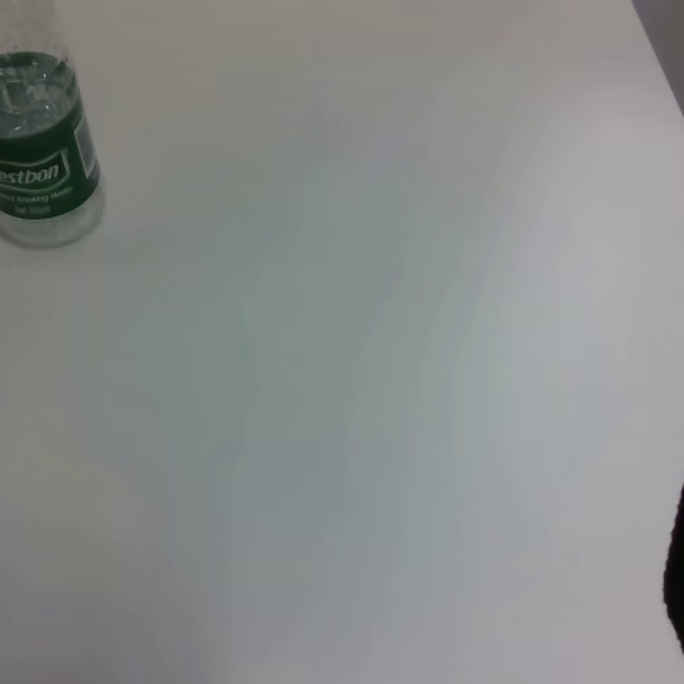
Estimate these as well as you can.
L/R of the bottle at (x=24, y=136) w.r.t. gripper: left
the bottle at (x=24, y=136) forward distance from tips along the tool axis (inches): 11.4
